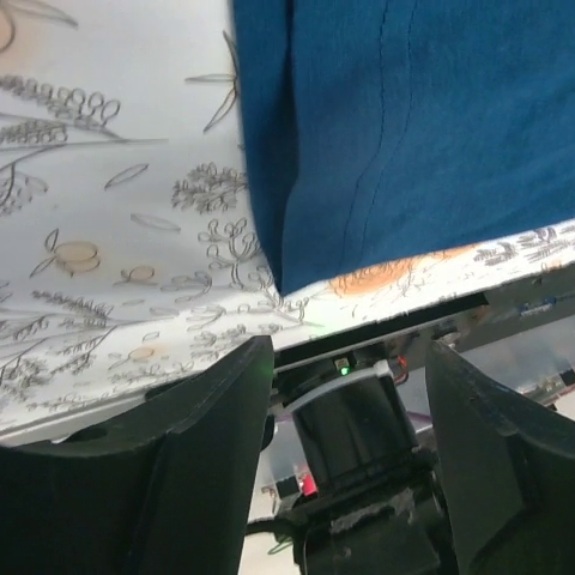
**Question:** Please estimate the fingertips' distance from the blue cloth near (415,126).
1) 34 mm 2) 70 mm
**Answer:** 2) 70 mm

